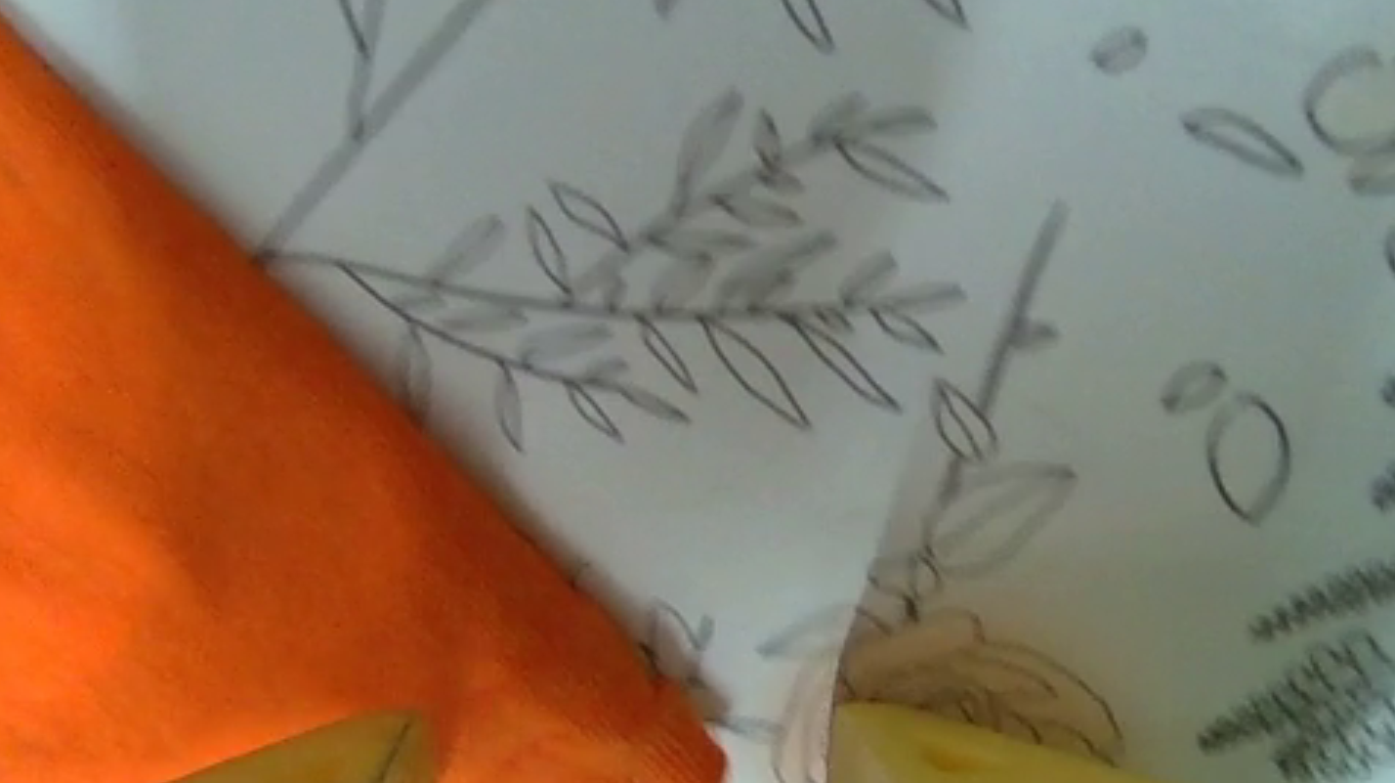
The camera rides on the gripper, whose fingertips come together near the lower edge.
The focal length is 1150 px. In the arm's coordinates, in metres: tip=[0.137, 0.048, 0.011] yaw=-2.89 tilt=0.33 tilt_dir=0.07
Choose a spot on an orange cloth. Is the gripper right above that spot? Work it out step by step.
Orange cloth: pixel (54, 526)
Spot straight below the gripper: (637, 746)
Offset right in the image ≈ -0.056 m
Offset up in the image ≈ 0.011 m
Image right, in the arm's axes = (cos(yaw), sin(yaw)) = (cos(-2.89), sin(-2.89)) = (-0.969, -0.249)
Image up, in the arm's axes = (-sin(yaw), cos(yaw)) = (0.249, -0.969)
Move = offset right × image right + offset up × image up = -0.056 × (-0.969, -0.249) + 0.011 × (0.249, -0.969) = (0.057, 0.003) m
Target = tip + move = (0.137, 0.048) + (0.057, 0.003) = (0.194, 0.051) m
Length of the move = √(0.057² + 0.003²) = 0.057 m
Lined up (within 0.02 m)? 0.057 ≥ 0.02, so no
